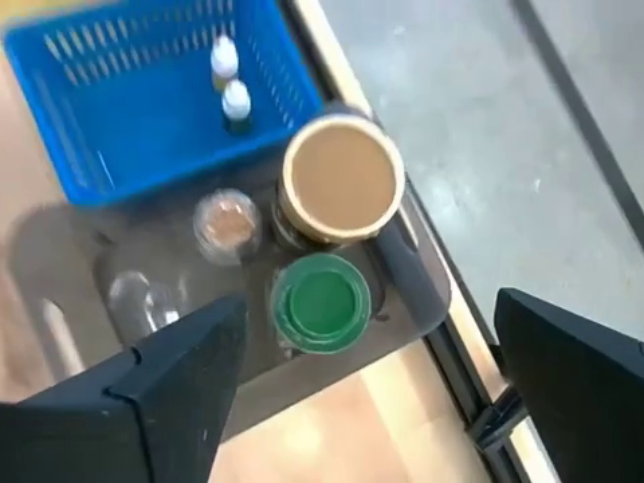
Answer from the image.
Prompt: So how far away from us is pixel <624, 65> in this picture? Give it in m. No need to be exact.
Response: 1.49

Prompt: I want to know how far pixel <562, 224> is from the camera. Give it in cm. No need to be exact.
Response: 132

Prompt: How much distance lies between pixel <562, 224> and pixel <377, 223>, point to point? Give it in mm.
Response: 1331

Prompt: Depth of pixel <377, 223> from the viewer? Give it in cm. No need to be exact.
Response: 20

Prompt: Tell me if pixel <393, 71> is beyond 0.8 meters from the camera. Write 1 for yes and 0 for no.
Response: 1

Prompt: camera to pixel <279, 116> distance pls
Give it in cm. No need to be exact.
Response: 31

